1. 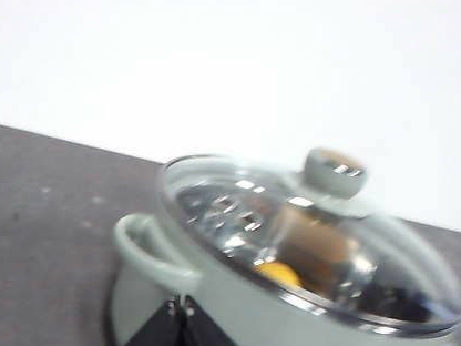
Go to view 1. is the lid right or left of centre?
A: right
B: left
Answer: A
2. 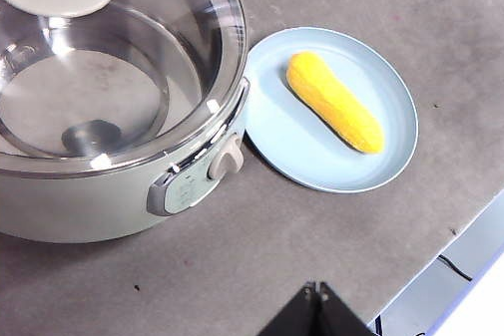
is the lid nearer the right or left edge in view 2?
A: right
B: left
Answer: B
